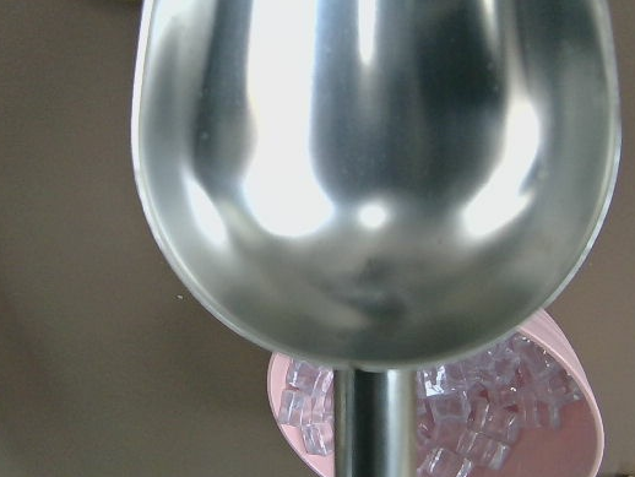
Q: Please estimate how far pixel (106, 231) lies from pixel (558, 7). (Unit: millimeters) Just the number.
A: 409
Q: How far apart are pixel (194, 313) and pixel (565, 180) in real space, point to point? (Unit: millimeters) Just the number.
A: 393
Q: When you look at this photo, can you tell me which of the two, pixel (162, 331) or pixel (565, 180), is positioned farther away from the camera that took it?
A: pixel (162, 331)
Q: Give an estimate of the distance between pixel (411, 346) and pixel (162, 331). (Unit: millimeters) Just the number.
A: 425
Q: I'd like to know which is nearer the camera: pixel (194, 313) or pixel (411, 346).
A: pixel (411, 346)
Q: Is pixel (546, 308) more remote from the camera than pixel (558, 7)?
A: Yes.
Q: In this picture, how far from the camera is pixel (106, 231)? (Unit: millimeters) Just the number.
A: 470
